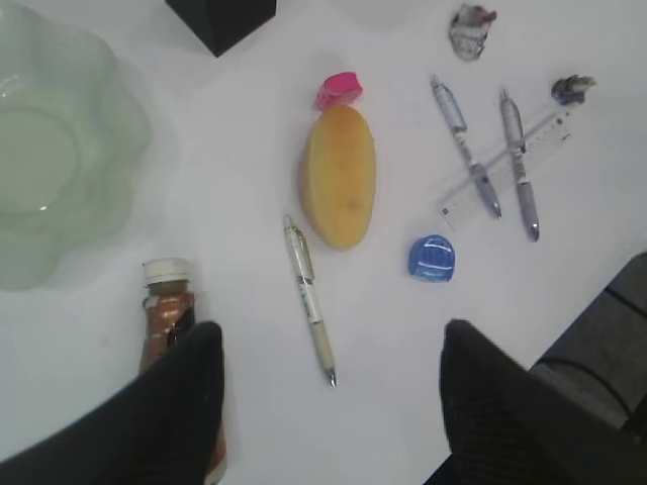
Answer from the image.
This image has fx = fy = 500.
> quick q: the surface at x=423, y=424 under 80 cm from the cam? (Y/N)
Y.
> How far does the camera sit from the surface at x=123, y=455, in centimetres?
About 6.8 cm.
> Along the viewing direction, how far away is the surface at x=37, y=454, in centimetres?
About 6.8 cm.
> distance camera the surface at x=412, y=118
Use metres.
About 0.464 m.
